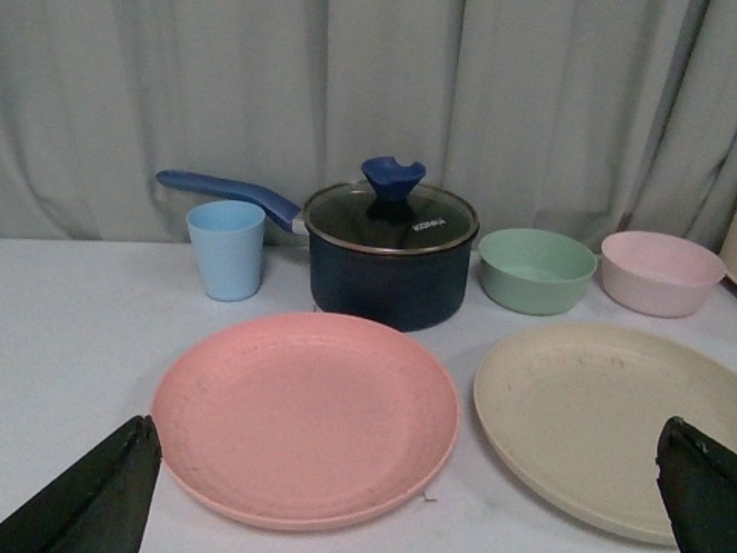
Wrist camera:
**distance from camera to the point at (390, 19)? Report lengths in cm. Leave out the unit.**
57.3

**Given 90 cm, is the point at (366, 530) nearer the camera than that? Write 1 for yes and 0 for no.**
1

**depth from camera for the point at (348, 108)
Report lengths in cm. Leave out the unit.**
61.9

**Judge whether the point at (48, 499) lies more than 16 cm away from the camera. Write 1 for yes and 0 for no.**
0

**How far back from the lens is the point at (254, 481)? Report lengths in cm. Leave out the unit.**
40.8

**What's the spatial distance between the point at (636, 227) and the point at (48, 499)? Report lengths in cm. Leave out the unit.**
73.0

